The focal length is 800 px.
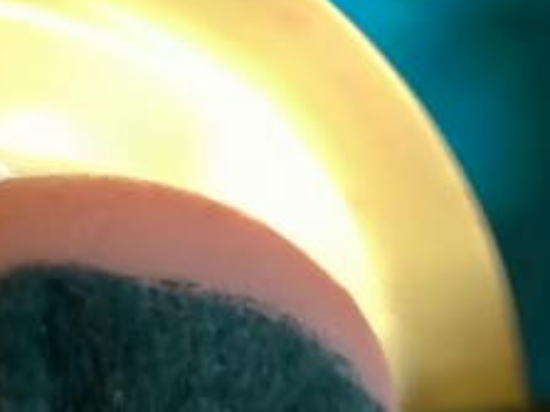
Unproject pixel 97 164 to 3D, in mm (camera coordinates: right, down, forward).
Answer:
(-28, -7, 126)

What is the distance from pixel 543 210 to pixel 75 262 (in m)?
0.124

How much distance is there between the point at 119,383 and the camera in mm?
82

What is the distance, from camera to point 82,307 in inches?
3.19

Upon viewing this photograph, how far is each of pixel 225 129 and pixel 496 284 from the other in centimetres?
5.6

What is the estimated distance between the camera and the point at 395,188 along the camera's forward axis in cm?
15.1

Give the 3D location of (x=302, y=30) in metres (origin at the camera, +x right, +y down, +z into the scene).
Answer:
(0.004, -0.028, 0.134)

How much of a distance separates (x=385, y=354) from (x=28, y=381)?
0.274ft

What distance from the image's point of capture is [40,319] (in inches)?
3.18

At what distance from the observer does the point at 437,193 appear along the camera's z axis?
154 millimetres

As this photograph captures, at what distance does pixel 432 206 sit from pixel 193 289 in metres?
0.079

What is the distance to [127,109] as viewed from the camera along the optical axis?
12.8 centimetres

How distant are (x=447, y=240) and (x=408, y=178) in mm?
13

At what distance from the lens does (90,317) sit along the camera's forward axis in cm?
8.1

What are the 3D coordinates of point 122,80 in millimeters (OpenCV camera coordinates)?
(-25, -20, 127)

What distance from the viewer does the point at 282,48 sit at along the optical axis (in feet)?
0.446

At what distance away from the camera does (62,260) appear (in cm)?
8.2

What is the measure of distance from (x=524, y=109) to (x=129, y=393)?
0.121 m
